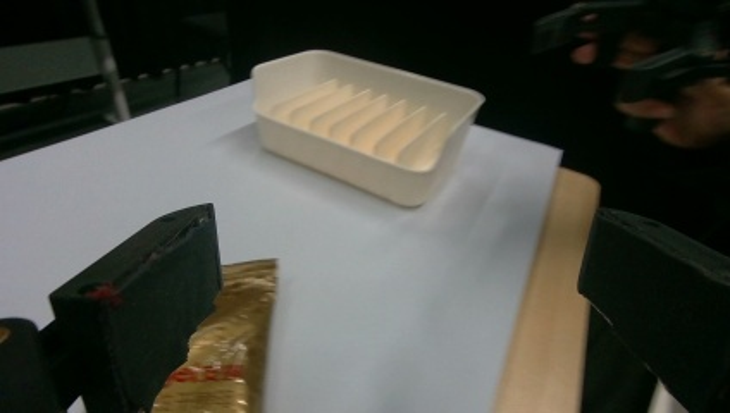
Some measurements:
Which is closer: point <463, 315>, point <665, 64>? Point <665, 64>.
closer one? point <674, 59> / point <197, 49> Point <674, 59> is closer.
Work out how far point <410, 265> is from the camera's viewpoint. Roughly 320 mm.
